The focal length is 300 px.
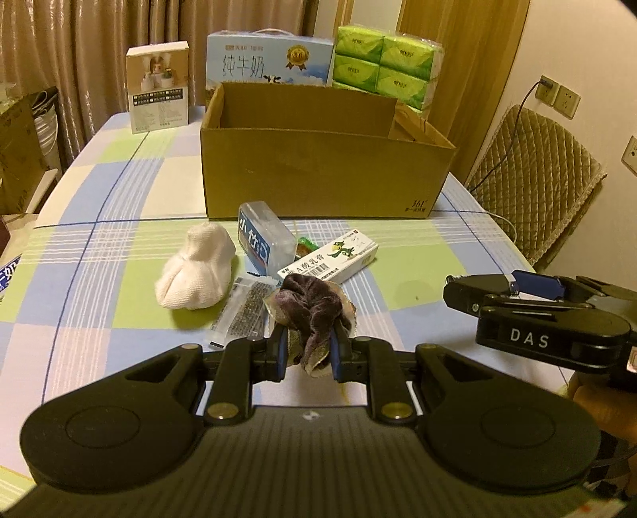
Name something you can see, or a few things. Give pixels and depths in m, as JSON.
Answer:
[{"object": "dark purple velvet scrunchie", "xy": [311, 306], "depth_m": 0.139}, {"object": "open brown cardboard box", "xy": [319, 175], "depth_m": 0.349}, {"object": "small white product box", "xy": [157, 85], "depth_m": 0.469}, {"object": "blue milk carton case", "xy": [268, 61], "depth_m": 0.525}, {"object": "small green wrapper", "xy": [306, 243], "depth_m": 0.347}, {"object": "white rolled cloth", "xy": [196, 273], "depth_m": 0.240}]

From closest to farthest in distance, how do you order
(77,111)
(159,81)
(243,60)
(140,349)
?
(140,349)
(159,81)
(243,60)
(77,111)

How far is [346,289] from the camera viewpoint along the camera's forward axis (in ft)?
1.064

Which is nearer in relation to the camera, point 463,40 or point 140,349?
point 140,349

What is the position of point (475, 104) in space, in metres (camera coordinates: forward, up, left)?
(0.817, 0.515, -0.570)

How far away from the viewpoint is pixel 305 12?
1.115 m

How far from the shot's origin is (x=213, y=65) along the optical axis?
0.521 meters

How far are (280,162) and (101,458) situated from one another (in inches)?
12.78

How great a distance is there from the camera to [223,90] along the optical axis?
41.7cm

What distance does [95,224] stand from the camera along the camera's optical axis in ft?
1.084

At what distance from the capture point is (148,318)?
0.255m

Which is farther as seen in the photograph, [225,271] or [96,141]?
[96,141]

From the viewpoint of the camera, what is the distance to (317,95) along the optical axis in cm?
46.5

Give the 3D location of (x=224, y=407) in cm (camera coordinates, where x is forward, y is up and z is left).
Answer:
(6.1, -3.6, 2.0)

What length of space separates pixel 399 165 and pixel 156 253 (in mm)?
320

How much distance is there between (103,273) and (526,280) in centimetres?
43.1

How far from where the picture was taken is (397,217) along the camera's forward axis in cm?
42.9

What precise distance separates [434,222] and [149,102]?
1.933ft
